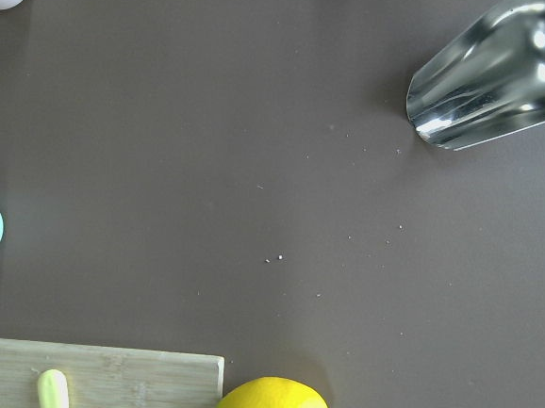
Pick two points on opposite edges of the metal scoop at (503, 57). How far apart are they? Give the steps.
Actual span ~ 9.4 cm
Opposite edges: (487, 11), (528, 127)
Span in the image = sqrt((528 - 487)**2 + (127 - 11)**2) = 123 px
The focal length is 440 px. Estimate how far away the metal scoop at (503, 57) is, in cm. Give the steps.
Depth = focal length * actual span / span in the image = 440 * 9.4 / 123 = 33.6 cm
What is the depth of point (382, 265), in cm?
36.3
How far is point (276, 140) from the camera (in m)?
0.370
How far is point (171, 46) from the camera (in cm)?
37.5
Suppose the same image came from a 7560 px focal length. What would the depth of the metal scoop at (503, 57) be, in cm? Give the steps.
Depth = focal length * actual span / span in the image = 7560 * 9.4 / 123 = 577.8 cm
